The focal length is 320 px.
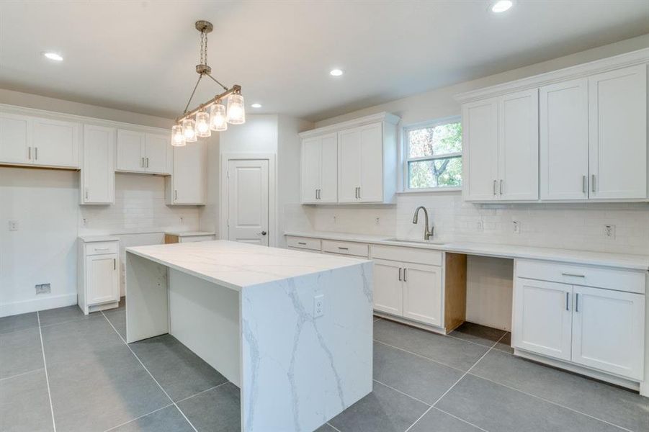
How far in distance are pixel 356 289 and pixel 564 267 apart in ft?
5.55

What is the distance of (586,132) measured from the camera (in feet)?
8.39

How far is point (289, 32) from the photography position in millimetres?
2559

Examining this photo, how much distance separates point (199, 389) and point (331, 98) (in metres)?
3.45

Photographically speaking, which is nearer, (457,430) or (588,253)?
(457,430)

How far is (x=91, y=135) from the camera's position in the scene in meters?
4.07

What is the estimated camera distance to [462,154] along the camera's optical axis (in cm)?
330

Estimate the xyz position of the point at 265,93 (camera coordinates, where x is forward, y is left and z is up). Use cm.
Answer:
(390, 72, 150)

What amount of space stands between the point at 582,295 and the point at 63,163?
545 centimetres

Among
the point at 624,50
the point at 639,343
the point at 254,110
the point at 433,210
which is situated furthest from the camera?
the point at 254,110

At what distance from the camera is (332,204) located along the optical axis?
4930mm

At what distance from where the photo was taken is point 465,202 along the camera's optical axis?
3.47 metres

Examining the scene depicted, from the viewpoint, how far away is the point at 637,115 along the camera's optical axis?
2.35 meters

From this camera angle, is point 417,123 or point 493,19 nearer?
point 493,19

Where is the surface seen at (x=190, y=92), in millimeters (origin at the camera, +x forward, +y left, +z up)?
(3881, 1631, 1504)

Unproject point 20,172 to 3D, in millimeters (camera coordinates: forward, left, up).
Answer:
(3869, 3690, 529)

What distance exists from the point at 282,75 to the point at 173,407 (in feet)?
10.1

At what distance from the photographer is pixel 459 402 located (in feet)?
6.91

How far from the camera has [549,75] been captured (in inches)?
106

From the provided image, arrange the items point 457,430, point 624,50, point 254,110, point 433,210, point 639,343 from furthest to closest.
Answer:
point 254,110 > point 433,210 > point 624,50 > point 639,343 > point 457,430

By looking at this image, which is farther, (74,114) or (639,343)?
(74,114)

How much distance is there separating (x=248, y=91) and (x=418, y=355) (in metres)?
3.39

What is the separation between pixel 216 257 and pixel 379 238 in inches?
85.5
